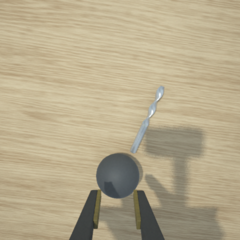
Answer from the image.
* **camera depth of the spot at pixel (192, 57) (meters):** 0.16
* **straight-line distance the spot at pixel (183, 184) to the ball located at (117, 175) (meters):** 0.09
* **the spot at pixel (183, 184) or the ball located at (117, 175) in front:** ball located at (117, 175)
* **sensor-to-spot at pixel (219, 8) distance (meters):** 0.15
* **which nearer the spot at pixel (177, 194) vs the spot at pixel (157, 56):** spot at pixel (157, 56)
